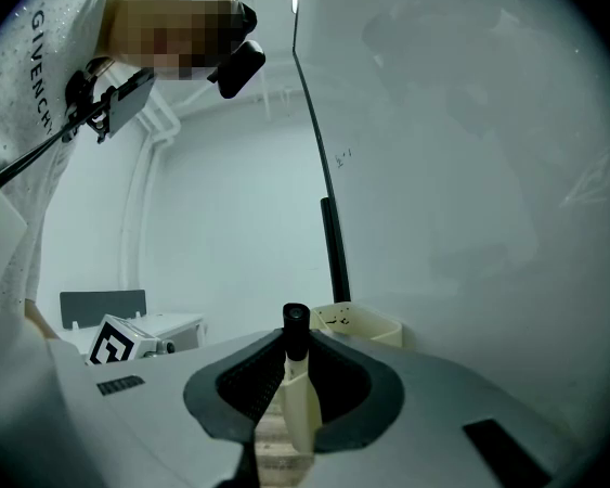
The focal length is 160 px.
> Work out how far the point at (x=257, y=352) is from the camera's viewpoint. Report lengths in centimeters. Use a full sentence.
The camera sees the point at (x=257, y=352) at a depth of 7.2 cm.
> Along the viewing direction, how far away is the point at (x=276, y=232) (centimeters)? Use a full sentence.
In this image, the depth of the point at (x=276, y=232) is roughly 159.4 cm.
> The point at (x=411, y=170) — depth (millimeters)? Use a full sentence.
Along the camera's viewing axis, the point at (x=411, y=170) is 99 mm out.
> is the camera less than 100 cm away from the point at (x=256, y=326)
No
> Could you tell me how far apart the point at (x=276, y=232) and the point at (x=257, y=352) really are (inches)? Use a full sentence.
The vector from the point at (x=276, y=232) to the point at (x=257, y=352) has a length of 61.1 in.
